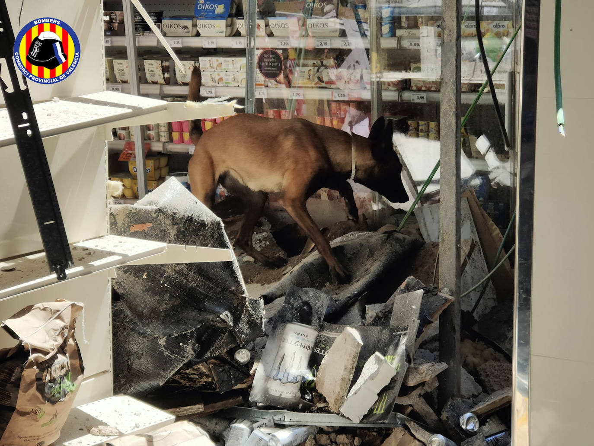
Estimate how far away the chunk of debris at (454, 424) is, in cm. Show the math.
Opposite edges: (458, 397), (458, 443)
True size: about 19.0 cm
Size in pixels = 443 - 397 = 46 px
Focal length: about 560 px
Distance from the camera = focal length * true size / size in pixels = 560 * 19.0 / 46 = 231.3 cm
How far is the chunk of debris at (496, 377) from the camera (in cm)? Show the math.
Opposite edges: (478, 377), (512, 377)
True size: about 16.0 cm
Size in pixels = 512 - 478 = 34 px
Distance from the camera = focal length * true size / size in pixels = 560 * 16.0 / 34 = 263.5 cm
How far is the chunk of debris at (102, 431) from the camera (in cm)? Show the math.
Opposite edges: (89, 431), (119, 431)
True size: about 7.6 cm
Size in pixels = 119 - 89 = 30 px
Distance from the camera = focal length * true size / size in pixels = 560 * 7.6 / 30 = 141.9 cm
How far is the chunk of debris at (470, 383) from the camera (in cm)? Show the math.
Opposite edges: (463, 368), (464, 397)
True size: about 14.0 cm
Size in pixels = sqrt((464 - 463)^2 + (397 - 368)^2) = 29 px
Distance from the camera = focal length * true size / size in pixels = 560 * 14.0 / 29 = 270.3 cm
